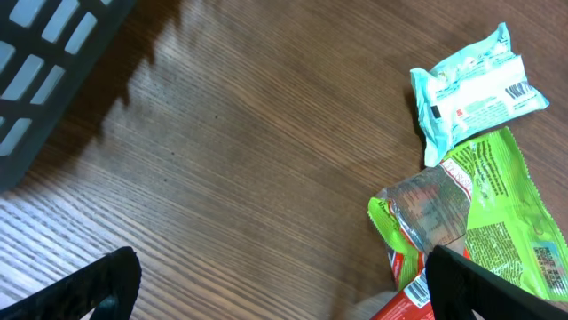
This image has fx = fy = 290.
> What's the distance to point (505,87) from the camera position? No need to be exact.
237 millimetres
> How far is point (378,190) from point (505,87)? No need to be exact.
134 millimetres
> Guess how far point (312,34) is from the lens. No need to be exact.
244 millimetres
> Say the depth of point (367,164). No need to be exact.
252 millimetres
